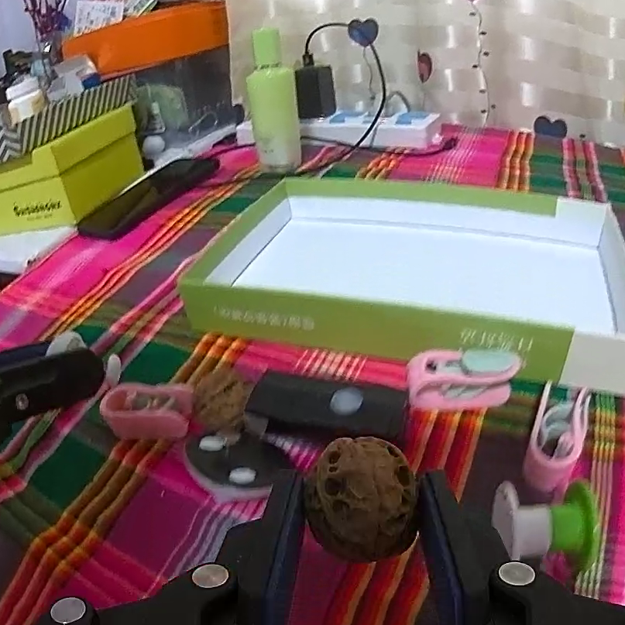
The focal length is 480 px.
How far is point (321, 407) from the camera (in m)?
0.19
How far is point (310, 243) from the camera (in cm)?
33.4
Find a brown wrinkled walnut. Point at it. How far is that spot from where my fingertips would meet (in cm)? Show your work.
Where the fingertips would meet: at (360, 496), depth ≈ 12.9 cm
Brown wrinkled walnut: at (362, 486), depth ≈ 10.9 cm
Forward = object depth - fingertip depth = 10.9 - 12.9 = -2.0 cm
Right of the fingertips ≈ 0.0 cm
Down from the fingertips ≈ -0.8 cm
Straight-line distance = √(forward² + right² + down²) = √((-2.0)² + 0.0² + (-0.8)²) = 2.2 cm
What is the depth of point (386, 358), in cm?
23.8
